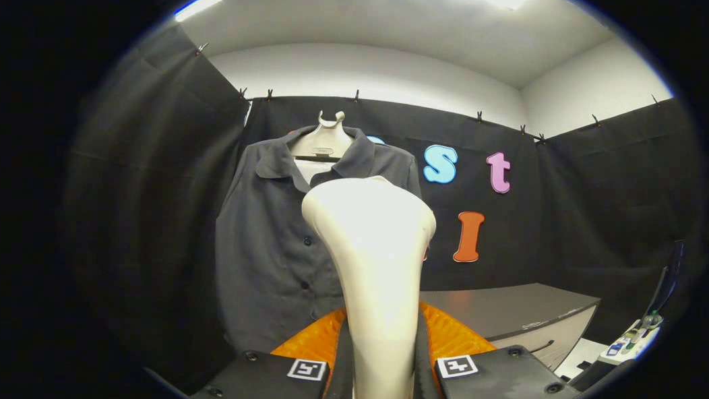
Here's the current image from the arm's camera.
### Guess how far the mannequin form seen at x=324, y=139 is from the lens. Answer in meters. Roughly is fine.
About 0.50 meters from the camera.

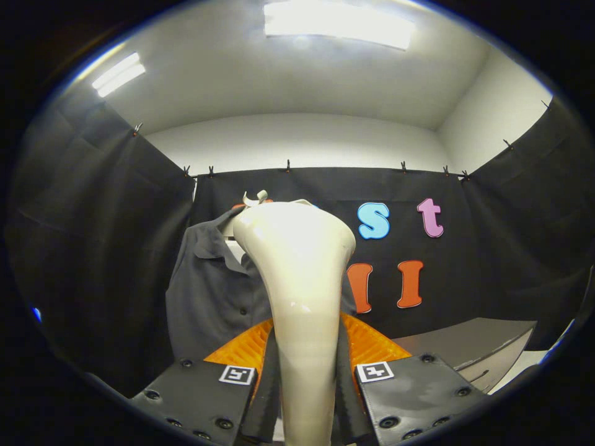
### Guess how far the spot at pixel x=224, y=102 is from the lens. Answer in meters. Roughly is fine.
About 2.22 meters from the camera.

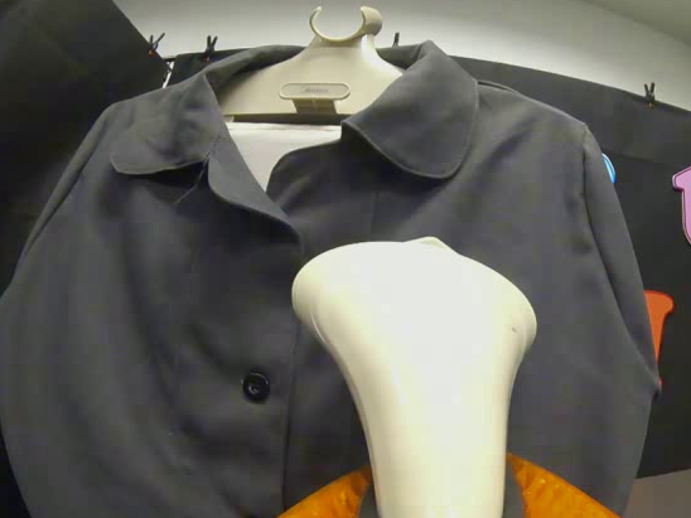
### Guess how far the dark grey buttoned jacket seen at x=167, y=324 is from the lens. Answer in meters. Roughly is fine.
About 0.22 meters from the camera.

